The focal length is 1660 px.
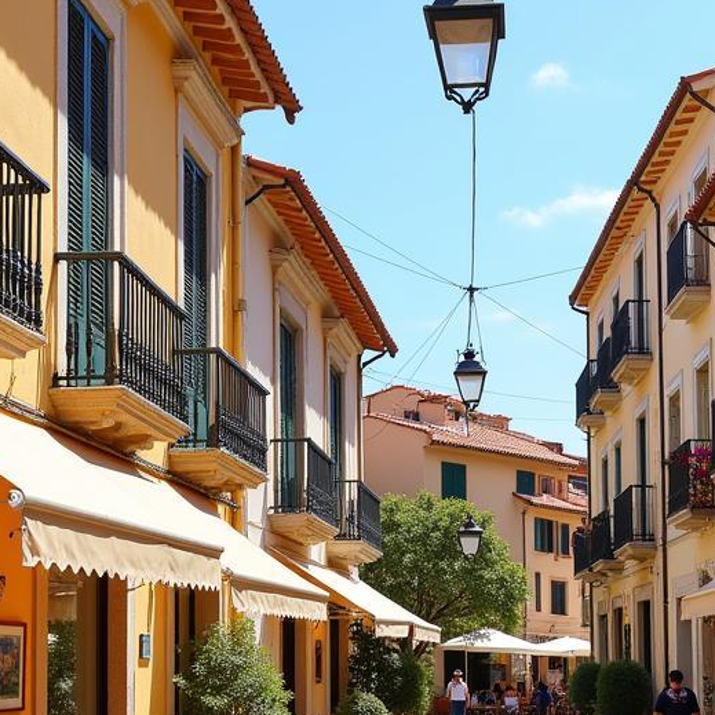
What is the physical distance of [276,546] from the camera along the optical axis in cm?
2105

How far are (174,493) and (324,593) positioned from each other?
3569 mm

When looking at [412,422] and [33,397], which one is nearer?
[33,397]

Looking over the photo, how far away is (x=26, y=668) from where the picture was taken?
11.0 meters

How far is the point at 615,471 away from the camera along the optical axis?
3456 centimetres

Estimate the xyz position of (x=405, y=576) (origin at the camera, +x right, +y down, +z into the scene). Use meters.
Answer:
(1.32, 5.98, 45.21)

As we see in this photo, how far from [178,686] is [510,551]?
40054 mm

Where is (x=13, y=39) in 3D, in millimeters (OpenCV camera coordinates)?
(-2188, -2028, 10782)

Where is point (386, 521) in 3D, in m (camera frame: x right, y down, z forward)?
(0.80, 4.49, 45.43)

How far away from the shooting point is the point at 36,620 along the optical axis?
36.8 feet

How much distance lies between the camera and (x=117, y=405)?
38.0ft

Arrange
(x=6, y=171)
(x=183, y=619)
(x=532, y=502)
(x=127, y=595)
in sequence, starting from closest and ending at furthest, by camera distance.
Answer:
(x=6, y=171)
(x=127, y=595)
(x=183, y=619)
(x=532, y=502)

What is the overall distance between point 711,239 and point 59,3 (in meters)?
13.0

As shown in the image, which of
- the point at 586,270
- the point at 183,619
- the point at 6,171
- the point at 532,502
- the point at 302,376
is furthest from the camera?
the point at 532,502

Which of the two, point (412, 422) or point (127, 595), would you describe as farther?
point (412, 422)

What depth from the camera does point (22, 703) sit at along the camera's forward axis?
1086 centimetres

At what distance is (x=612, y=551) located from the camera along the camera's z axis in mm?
31488

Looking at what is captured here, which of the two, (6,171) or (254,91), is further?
(254,91)

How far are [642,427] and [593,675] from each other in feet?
16.2

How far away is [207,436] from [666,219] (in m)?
14.5

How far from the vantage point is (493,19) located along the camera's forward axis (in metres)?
8.90

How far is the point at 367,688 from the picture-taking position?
2694 centimetres

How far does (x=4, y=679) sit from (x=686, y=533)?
16959 millimetres
